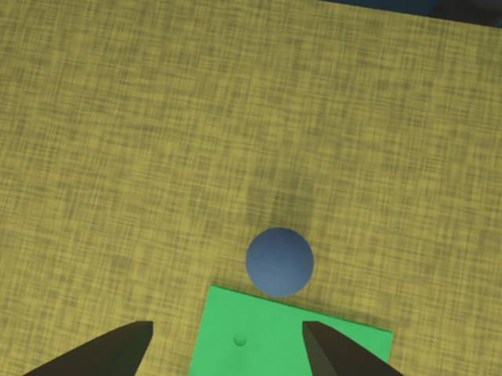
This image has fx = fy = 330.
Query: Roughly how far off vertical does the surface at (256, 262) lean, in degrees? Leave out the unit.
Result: 50
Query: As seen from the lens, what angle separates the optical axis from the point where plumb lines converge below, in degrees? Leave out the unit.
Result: 7
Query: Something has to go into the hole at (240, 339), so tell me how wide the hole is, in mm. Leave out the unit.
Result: 14
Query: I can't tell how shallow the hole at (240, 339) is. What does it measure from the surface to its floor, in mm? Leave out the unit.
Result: 3
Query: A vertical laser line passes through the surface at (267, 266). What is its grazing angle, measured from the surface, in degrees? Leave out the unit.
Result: 70
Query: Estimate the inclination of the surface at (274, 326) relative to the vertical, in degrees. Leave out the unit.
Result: 90
